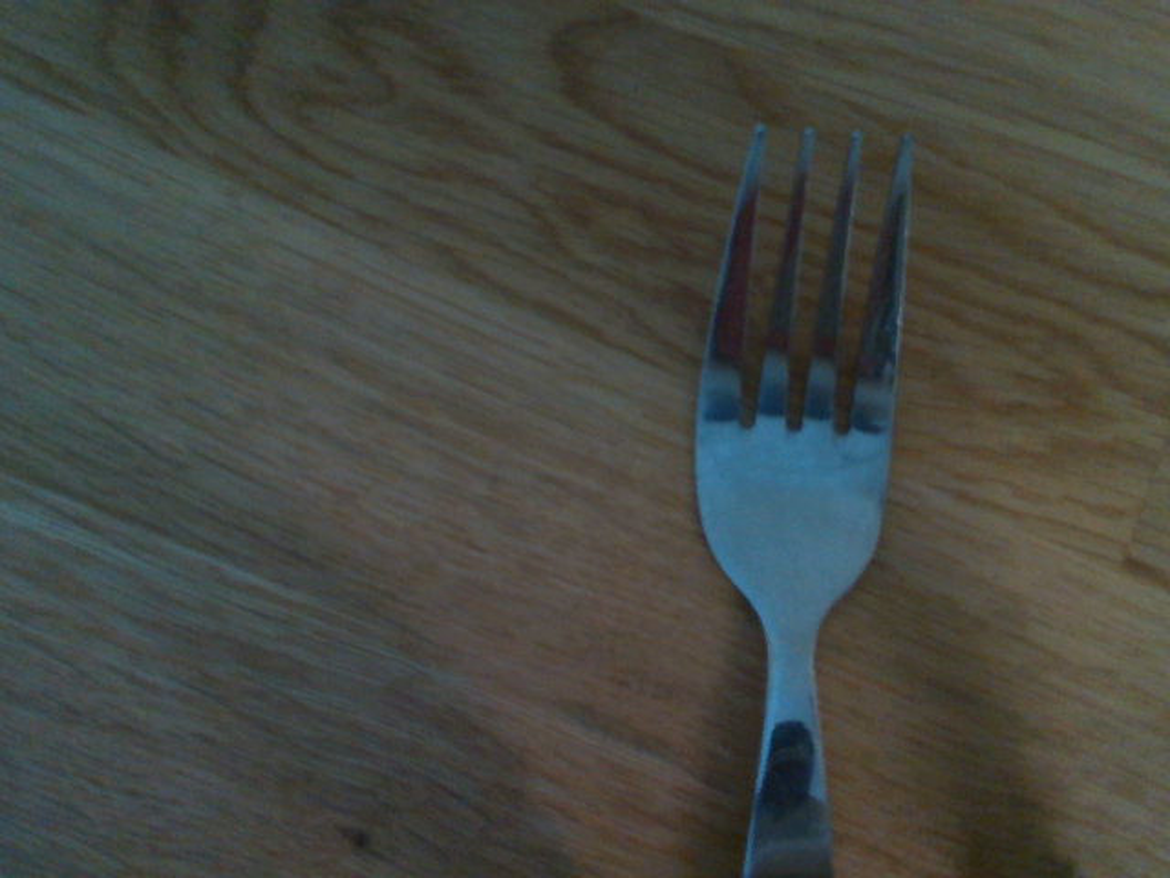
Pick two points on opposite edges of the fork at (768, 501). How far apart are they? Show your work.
Actual size ≈ 2.5 cm
Opposite edges: (699, 496), (882, 511)
Size in the image = sqrt((882 - 699)^2 + (511 - 496)^2) = 184 px
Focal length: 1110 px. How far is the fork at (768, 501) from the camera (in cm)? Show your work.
Depth = focal length * actual size / size in the image = 1110 * 2.5 / 184 = 15.1 cm
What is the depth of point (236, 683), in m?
0.16
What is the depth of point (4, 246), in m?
0.17
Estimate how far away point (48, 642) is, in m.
0.16
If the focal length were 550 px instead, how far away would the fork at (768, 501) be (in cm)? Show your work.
Depth = focal length * actual size / size in the image = 550 * 2.5 / 184 = 7.5 cm
